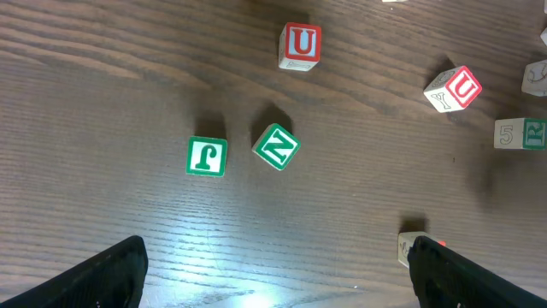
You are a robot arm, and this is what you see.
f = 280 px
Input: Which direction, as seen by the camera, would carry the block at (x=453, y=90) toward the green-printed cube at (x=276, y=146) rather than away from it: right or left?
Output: left
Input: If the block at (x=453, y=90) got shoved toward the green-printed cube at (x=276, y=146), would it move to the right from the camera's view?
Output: no
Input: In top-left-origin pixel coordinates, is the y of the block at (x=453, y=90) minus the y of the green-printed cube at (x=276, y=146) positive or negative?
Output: negative
